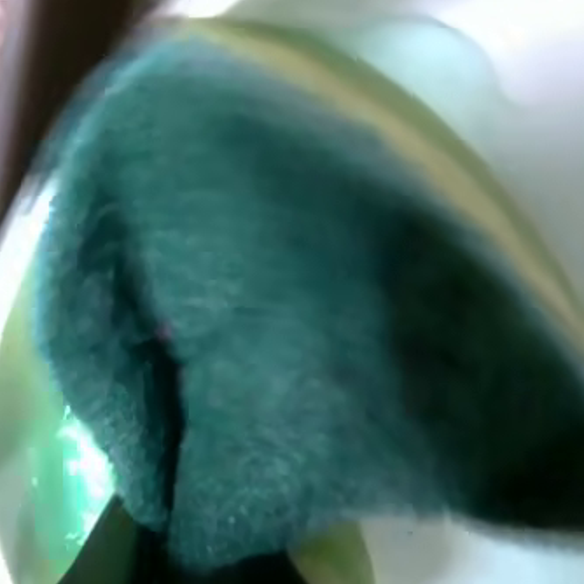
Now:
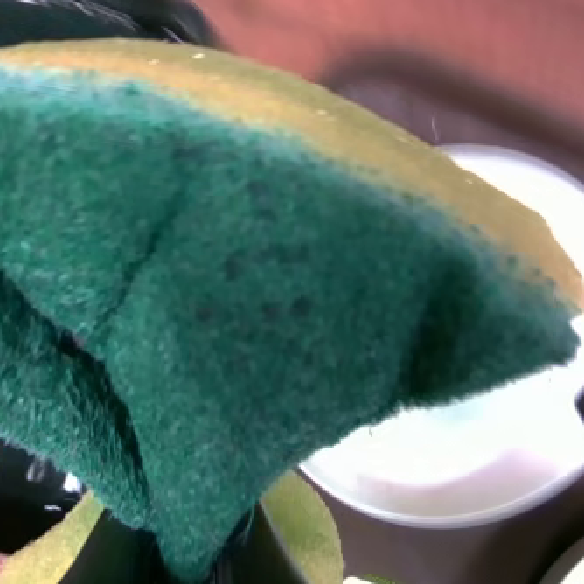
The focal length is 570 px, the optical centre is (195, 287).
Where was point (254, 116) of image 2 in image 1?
moved
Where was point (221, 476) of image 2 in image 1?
moved
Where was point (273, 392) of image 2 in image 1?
moved
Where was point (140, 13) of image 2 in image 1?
out of view
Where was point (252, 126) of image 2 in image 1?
moved
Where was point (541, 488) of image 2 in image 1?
out of view
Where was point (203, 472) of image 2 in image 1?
moved
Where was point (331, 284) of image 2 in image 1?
moved
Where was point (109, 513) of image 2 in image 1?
on the gripper
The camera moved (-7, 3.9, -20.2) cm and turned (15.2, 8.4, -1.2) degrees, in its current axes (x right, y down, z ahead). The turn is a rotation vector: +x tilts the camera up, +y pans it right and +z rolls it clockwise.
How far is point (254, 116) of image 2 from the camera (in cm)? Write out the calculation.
Same point in image 1: it moved, so can't triangulate
Estimated depth ≈ 5.6 cm
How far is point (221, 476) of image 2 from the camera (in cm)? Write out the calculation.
Same point in image 1: it moved, so can't triangulate
Estimated depth ≈ 6.4 cm
